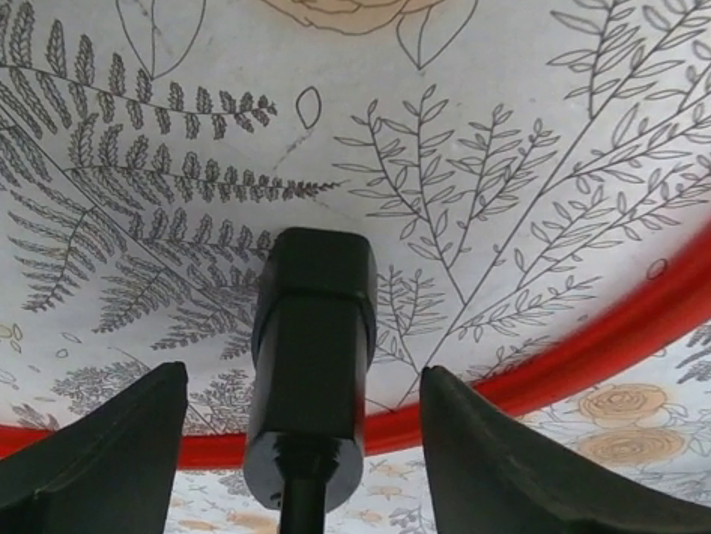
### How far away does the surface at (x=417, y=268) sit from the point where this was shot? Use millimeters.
154

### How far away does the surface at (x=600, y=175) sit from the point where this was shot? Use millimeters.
128

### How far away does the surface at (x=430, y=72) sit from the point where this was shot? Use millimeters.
110

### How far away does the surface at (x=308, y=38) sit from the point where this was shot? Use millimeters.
105

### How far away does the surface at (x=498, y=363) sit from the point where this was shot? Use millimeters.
190

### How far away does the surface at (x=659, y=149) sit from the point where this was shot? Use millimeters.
123

